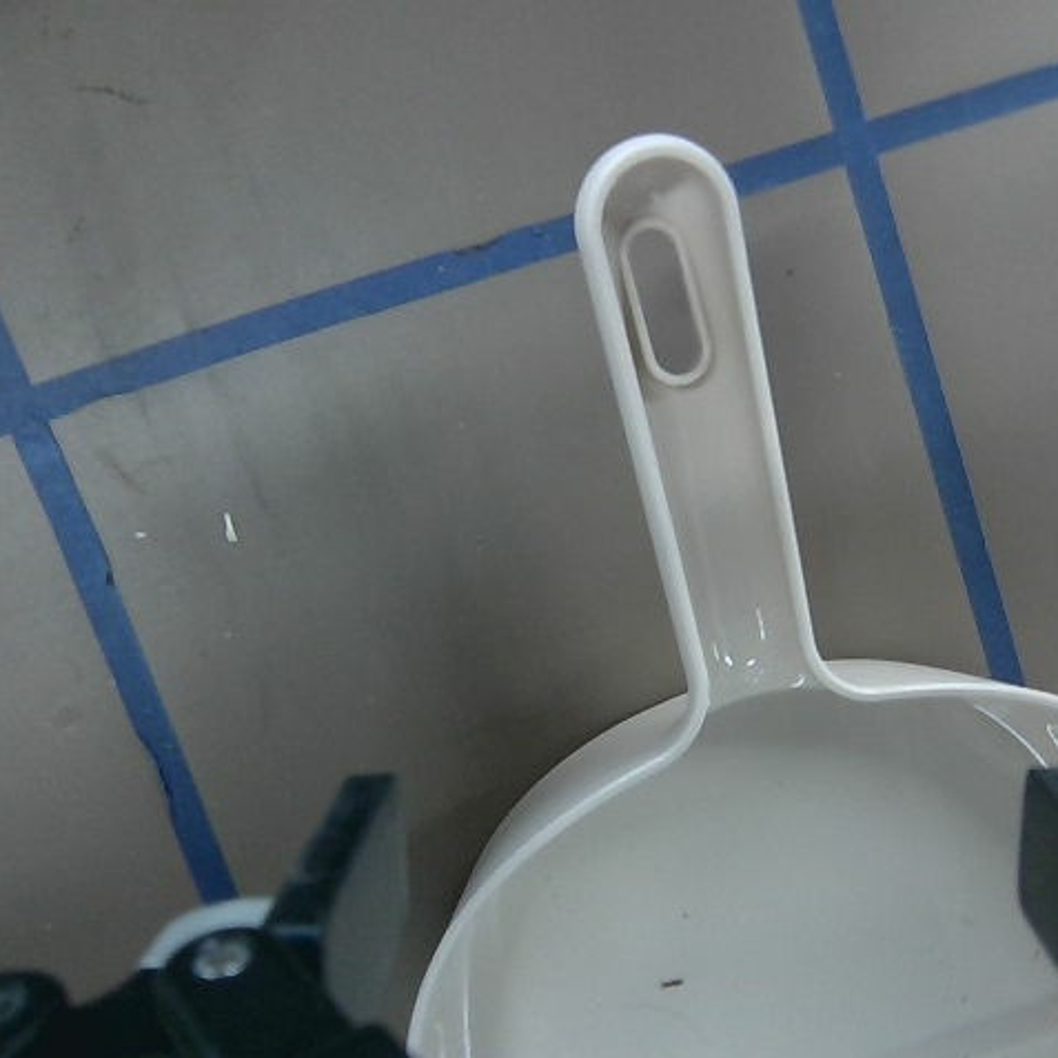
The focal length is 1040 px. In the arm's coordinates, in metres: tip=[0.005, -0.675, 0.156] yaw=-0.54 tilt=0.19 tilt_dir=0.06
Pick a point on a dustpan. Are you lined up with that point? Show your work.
Dustpan: at (768, 870)
Going straight down, the gripper lands at: (611, 617)
Error right in the image ≈ 0.044 m
Error up in the image ≈ -0.077 m
Image right, in the arm's axes = (cos(yaw), sin(yaw)) = (cos(-0.54), sin(-0.54)) = (0.858, -0.514)
Image up, in the arm's axes = (-sin(yaw), cos(yaw)) = (0.514, 0.858)
Move = error right × image right + error up × image up = 0.044 × (0.858, -0.514) + (-0.077) × (0.514, 0.858) = (-0.002, -0.089) m
New position = tip + move = (0.005, -0.675) + (-0.002, -0.089) = (0.003, -0.764) m
Length of the move = √((-0.002)² + (-0.089)²) = 0.089 m
Lined up (within 0.02 m)? 0.089 ≥ 0.02, so no
